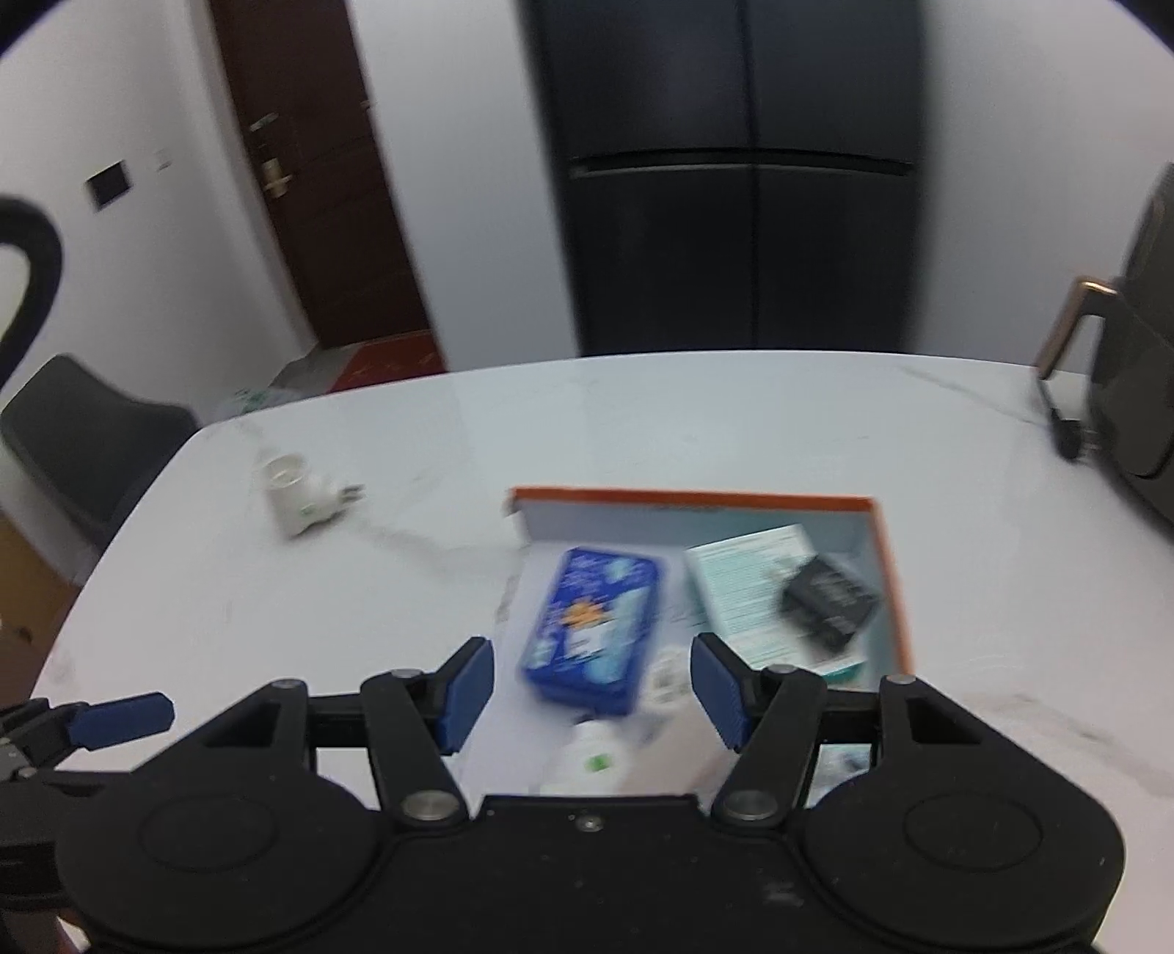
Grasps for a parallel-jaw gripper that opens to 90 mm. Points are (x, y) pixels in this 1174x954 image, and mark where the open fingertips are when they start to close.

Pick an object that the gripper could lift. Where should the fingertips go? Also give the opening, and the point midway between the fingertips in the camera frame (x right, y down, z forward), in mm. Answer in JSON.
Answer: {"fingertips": [[260, 522], [342, 468]], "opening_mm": 83, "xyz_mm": [-238, -19, 406]}

